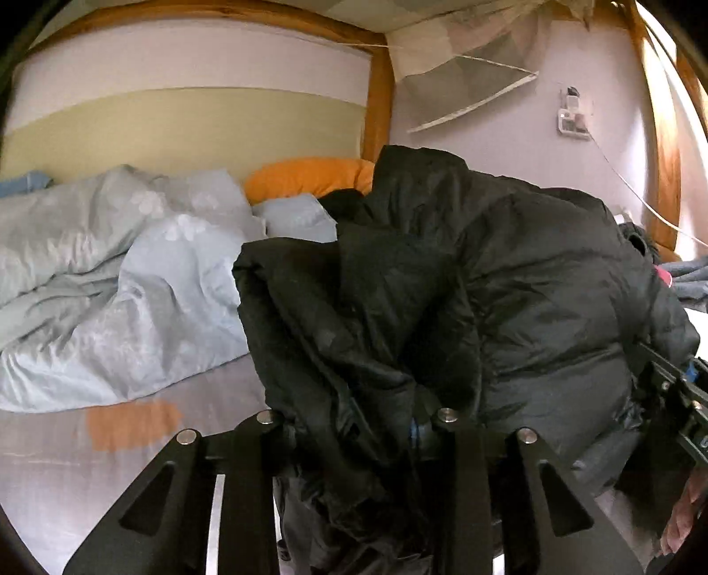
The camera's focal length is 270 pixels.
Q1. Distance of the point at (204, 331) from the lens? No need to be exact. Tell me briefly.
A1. About 13 inches from the camera.

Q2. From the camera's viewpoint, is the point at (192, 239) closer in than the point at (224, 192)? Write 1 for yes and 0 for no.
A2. 1

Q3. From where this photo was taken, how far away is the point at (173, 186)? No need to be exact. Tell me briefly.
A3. The point at (173, 186) sits about 18 inches away.

